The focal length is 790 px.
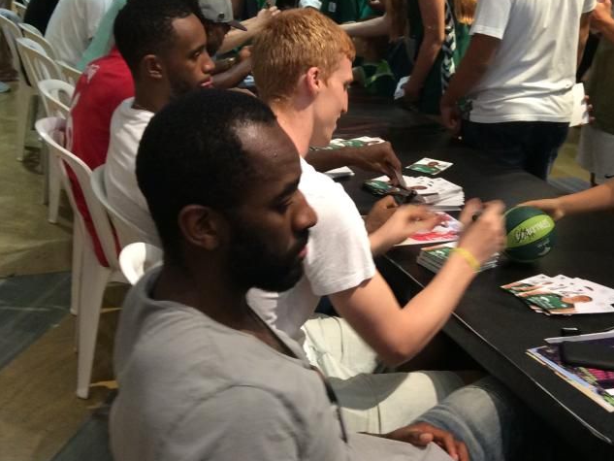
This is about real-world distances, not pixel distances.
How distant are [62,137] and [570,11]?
1.81m

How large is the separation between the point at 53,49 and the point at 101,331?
193 centimetres

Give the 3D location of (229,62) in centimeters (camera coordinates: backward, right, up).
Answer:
(-385, -38, 82)

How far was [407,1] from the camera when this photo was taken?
128 inches

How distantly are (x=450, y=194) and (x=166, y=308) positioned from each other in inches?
54.6

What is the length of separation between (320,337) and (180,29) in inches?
39.8

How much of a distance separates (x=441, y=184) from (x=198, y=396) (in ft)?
5.07

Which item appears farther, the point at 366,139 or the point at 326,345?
the point at 366,139

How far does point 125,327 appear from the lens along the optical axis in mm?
1084

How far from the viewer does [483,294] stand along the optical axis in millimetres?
1712

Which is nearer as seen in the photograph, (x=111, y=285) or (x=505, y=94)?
(x=505, y=94)

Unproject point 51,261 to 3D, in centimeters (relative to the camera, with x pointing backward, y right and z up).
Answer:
(-362, -117, -14)

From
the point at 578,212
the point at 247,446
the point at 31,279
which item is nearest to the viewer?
the point at 247,446

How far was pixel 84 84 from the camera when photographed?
2568 mm

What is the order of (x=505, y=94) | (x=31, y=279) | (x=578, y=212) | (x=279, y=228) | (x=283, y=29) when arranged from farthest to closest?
(x=31, y=279) → (x=505, y=94) → (x=578, y=212) → (x=283, y=29) → (x=279, y=228)

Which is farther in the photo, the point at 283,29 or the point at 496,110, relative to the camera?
the point at 496,110

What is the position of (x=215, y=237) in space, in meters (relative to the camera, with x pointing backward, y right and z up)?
(-1.03, -0.12, -0.01)

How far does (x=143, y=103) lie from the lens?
7.17ft

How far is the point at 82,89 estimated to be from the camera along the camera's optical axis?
8.41 feet

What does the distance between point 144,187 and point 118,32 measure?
1.44m

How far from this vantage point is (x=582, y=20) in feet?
9.77

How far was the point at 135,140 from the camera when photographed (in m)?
2.05

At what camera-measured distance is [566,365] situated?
145cm
